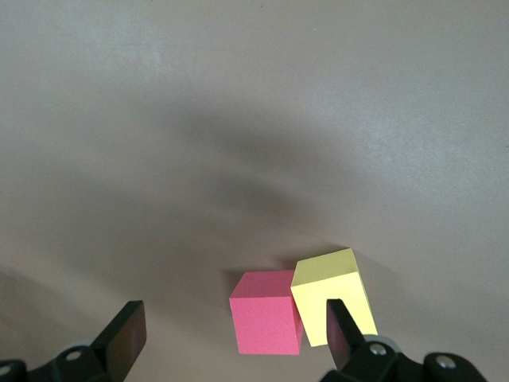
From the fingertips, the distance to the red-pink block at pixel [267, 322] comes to 142 millimetres.
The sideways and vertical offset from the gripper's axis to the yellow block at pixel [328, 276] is 75 millimetres to the right and 27 millimetres down.
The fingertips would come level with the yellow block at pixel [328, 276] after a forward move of 105 millimetres.
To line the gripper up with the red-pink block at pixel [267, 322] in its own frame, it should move 22 millimetres to the right and 77 millimetres down.
